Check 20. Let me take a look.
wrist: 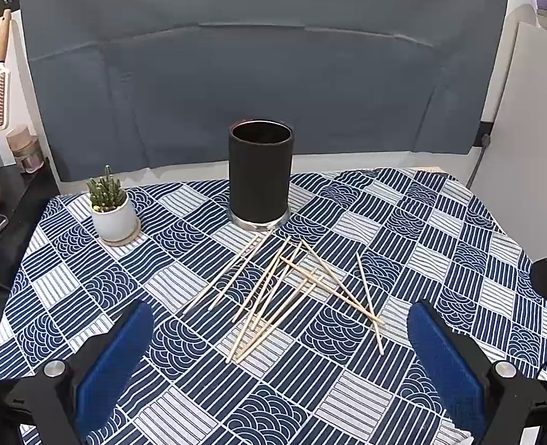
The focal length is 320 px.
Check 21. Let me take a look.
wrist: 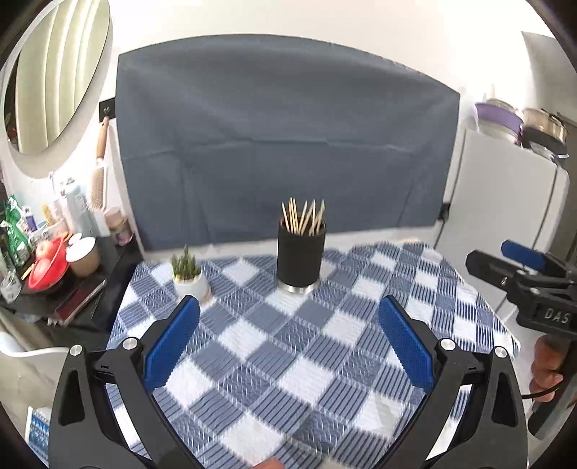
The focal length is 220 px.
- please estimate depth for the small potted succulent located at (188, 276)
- 44.3 cm.
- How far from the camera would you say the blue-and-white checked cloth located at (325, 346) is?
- 39.3 cm.
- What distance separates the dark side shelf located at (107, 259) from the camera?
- 46.1 cm.
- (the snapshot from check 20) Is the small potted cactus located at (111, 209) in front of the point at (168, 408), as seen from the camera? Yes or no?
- No.
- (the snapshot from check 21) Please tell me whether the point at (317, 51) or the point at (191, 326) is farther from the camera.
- The point at (317, 51).
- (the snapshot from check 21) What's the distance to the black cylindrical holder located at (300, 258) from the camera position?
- 47.4 cm.
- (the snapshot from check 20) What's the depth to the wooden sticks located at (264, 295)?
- 44.7 cm.
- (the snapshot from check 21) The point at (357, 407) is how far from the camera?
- 27.7 cm.
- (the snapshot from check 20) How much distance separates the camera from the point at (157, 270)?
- 46.5 cm.
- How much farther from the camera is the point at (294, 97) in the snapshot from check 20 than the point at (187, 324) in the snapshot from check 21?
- 55.1 cm.
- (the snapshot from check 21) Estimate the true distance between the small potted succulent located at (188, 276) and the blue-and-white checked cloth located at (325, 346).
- 31.9 cm.
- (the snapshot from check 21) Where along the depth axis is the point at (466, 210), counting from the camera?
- 73.0 cm.
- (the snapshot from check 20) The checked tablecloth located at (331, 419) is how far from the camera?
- 31.0 cm.
